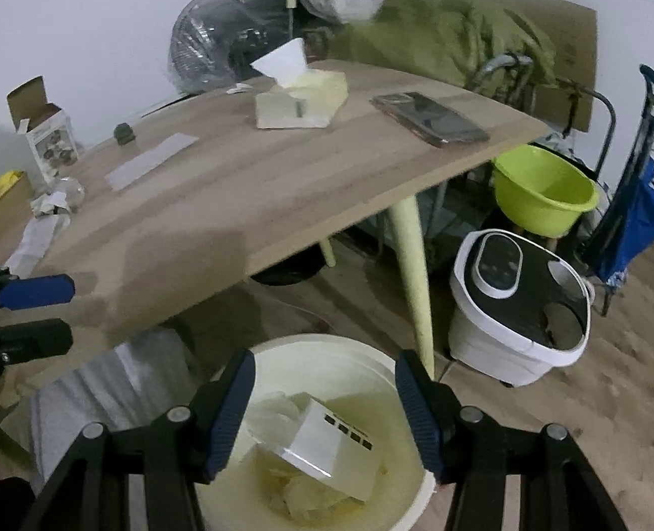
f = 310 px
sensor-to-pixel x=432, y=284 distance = 104 centimetres
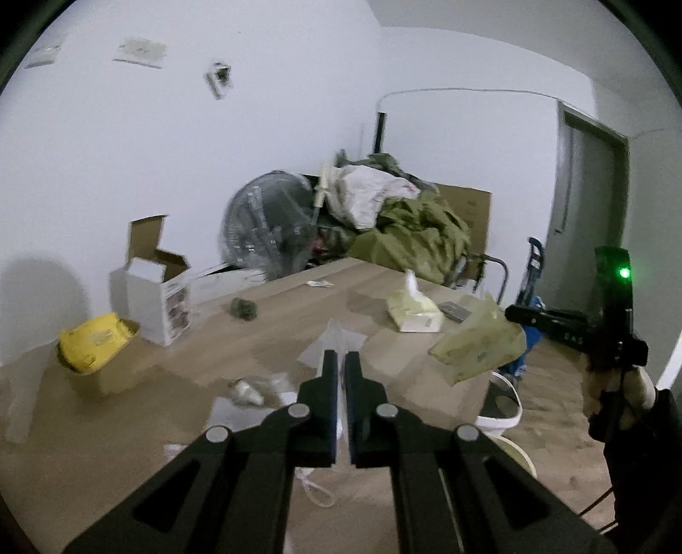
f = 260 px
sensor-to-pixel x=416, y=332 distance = 54 centimetres
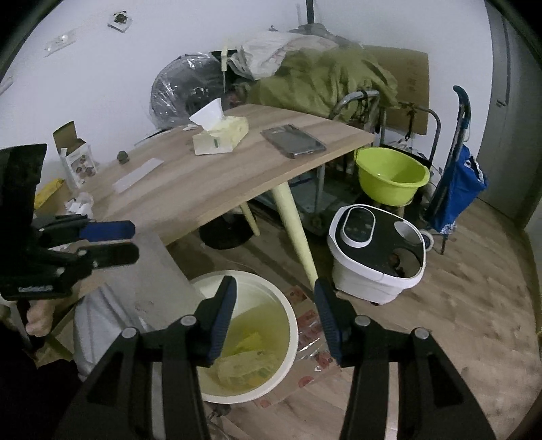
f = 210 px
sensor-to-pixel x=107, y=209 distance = 32 centimetres
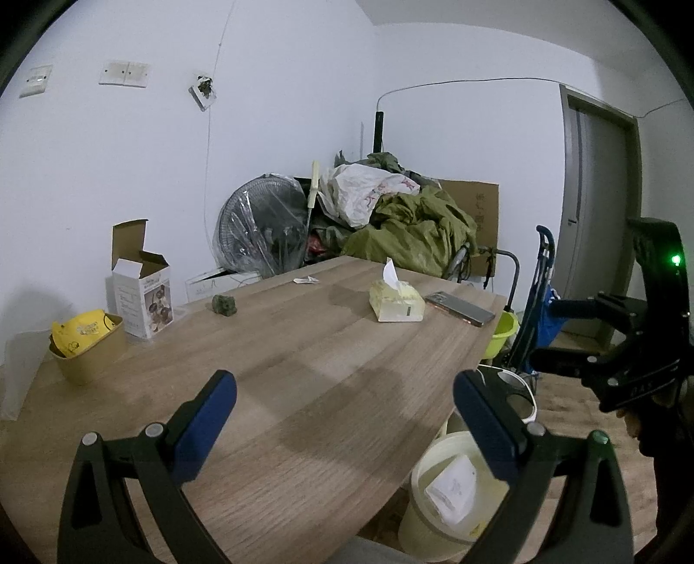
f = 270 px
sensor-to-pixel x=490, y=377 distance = 91 centimetres
